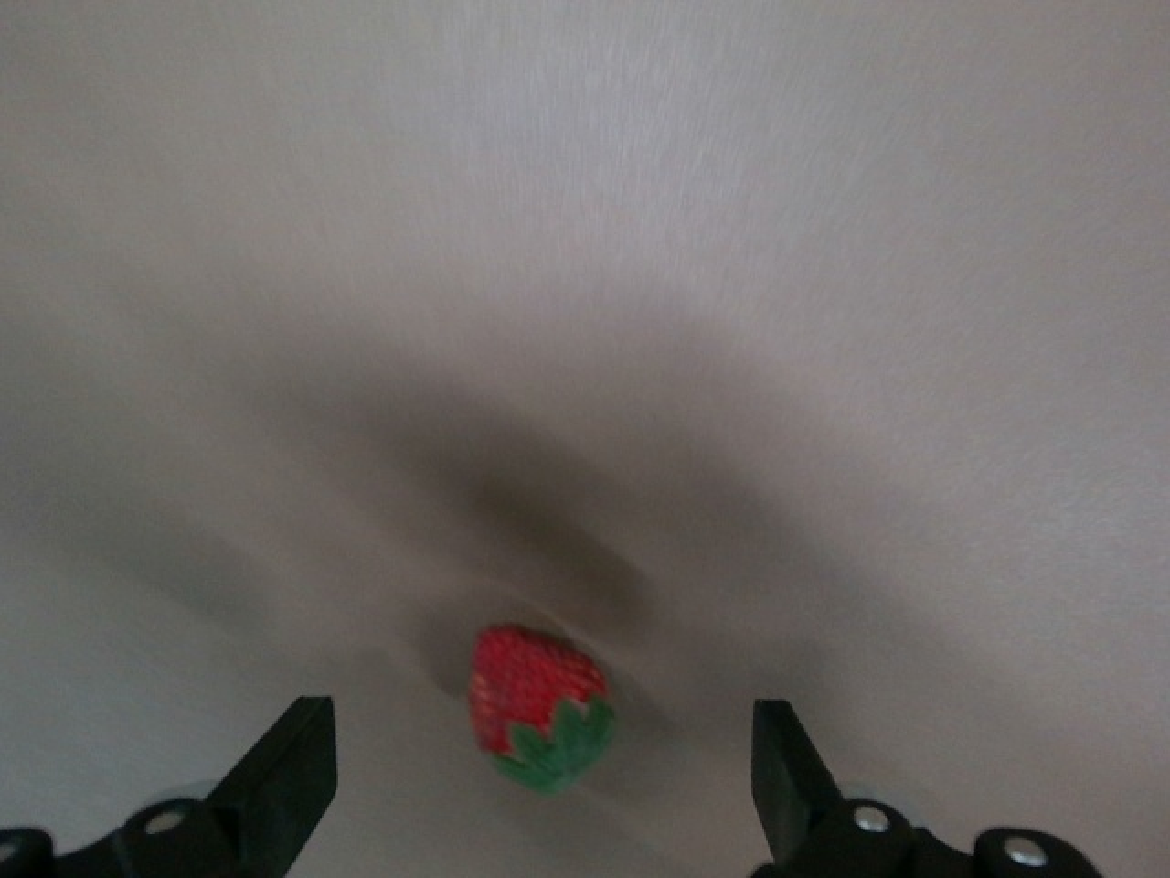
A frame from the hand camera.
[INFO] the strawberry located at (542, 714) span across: 3.4 cm
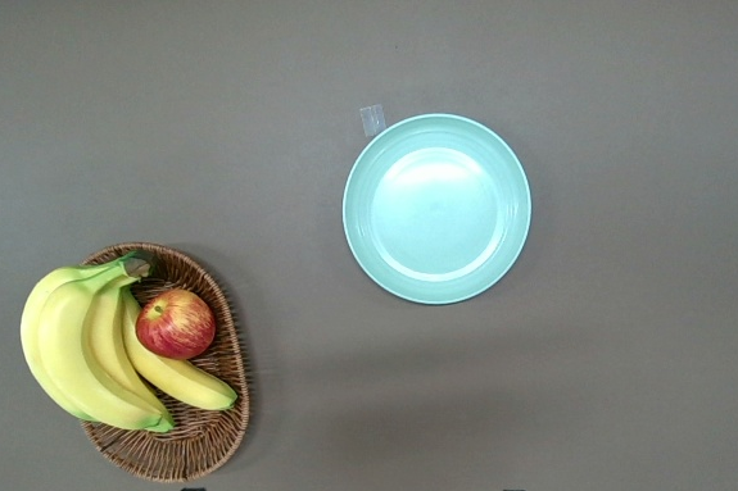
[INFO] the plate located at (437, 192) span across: 19.7 cm
